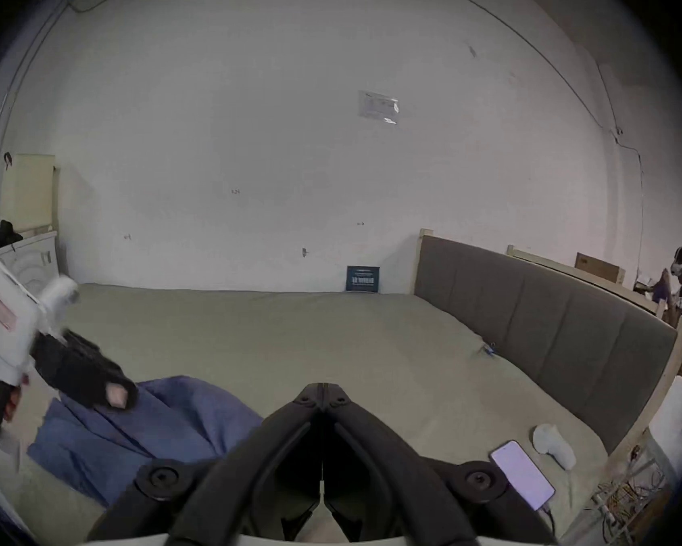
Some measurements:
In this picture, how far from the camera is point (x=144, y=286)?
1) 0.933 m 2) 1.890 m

1

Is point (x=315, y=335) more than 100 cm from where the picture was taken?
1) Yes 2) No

2

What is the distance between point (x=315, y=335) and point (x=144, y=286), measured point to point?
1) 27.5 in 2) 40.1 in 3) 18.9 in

2

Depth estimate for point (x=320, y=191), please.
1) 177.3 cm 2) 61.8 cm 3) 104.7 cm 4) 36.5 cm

3

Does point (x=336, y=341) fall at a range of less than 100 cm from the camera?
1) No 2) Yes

2

